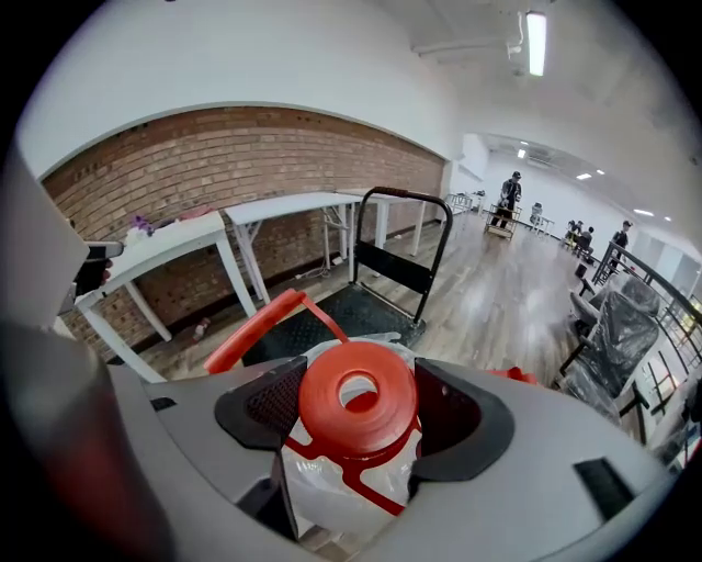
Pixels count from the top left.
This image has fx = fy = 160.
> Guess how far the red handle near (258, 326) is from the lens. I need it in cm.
10.6 cm
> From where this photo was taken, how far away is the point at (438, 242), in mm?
2509 mm
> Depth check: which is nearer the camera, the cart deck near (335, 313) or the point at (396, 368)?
the point at (396, 368)
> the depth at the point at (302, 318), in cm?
91.5 cm
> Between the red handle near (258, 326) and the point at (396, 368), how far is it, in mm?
97 mm
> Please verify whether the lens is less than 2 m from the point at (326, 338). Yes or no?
yes
